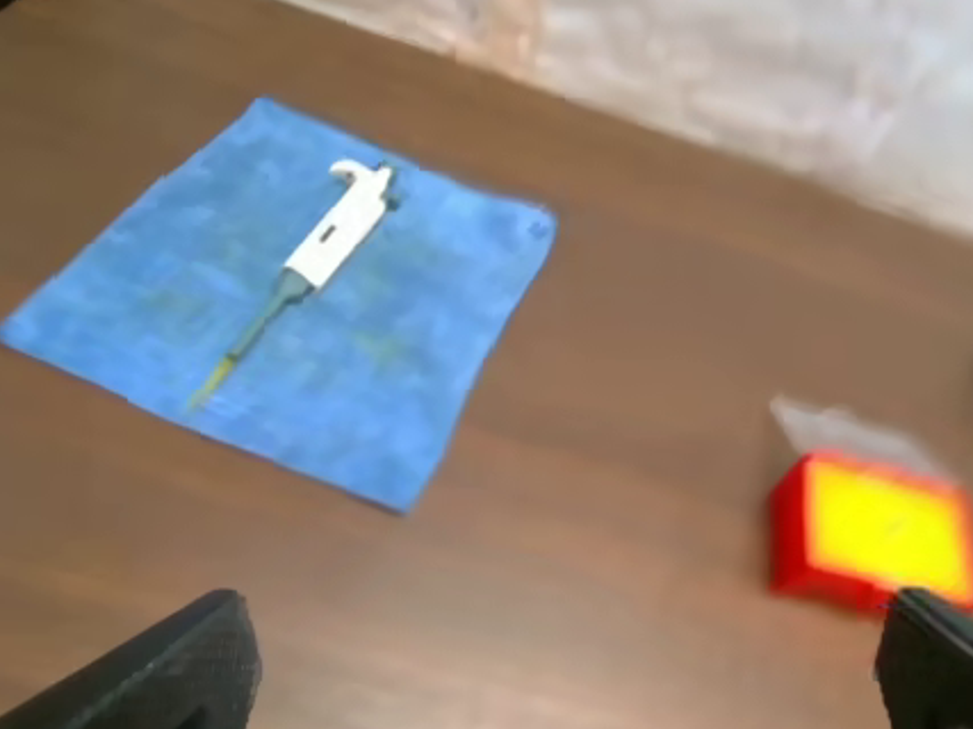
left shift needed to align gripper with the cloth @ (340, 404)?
Yes
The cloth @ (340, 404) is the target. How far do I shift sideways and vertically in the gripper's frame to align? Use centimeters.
Left by 16.7 centimetres and down by 17.6 centimetres
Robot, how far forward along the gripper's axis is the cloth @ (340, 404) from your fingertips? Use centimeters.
35.9 centimetres
